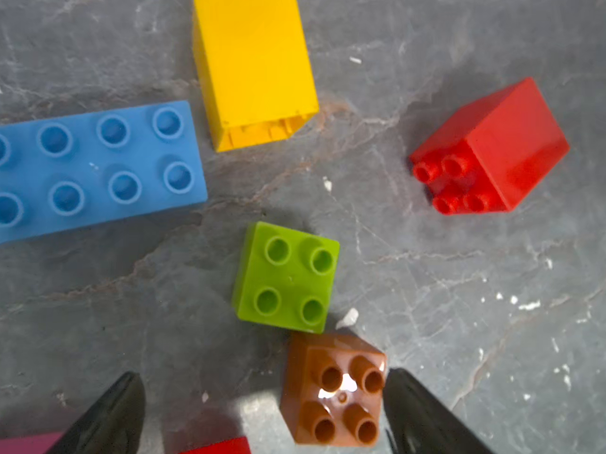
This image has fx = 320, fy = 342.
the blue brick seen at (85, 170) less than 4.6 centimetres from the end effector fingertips no
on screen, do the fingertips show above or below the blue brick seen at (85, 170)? below
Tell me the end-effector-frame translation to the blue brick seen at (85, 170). left: 5.3 centimetres, up: 5.6 centimetres and forward: 2.9 centimetres
